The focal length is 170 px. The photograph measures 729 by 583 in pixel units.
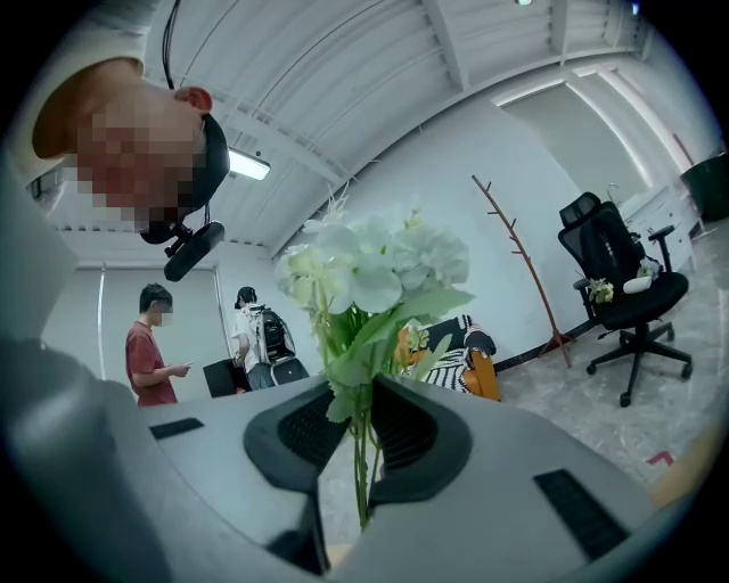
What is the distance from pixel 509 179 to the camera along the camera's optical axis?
3.869 feet

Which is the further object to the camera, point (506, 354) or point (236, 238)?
point (236, 238)

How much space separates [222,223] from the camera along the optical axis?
2.02 meters

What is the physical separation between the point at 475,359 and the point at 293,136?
2.52 metres

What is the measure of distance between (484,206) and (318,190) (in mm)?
2151

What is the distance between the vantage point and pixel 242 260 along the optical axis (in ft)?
8.29

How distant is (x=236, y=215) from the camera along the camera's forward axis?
79.90 inches

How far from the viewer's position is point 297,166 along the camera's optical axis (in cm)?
179.0

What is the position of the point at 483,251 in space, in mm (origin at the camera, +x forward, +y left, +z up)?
(1378, -1093, 347)

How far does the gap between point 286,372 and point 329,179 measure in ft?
7.29

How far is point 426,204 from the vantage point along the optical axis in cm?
164.4

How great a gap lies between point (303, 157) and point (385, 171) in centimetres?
98.1

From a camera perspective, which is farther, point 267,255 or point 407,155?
point 267,255

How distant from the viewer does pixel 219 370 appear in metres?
1.29

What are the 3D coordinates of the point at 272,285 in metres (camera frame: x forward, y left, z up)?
(2.830, 1.615, 0.064)

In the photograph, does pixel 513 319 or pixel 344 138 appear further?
pixel 344 138

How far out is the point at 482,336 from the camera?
100.3 cm
